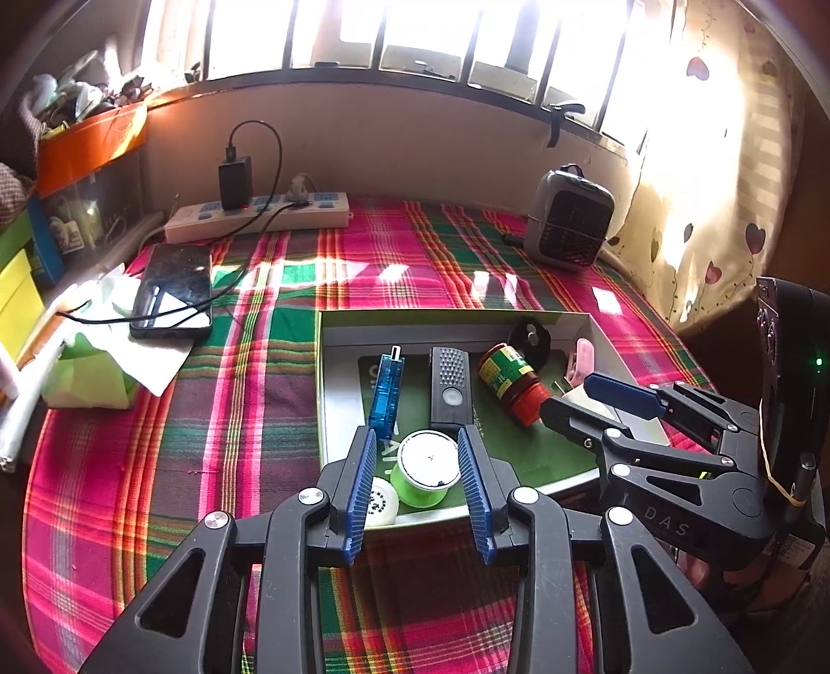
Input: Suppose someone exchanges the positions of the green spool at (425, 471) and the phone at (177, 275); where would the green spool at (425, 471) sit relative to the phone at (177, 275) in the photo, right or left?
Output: left
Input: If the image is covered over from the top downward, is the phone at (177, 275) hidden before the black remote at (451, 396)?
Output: yes
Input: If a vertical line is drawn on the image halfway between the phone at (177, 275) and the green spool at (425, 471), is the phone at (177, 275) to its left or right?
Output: left
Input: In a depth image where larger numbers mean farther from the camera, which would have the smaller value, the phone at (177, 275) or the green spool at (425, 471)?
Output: the green spool
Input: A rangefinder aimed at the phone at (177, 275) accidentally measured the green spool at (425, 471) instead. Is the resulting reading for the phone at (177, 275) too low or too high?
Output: too low
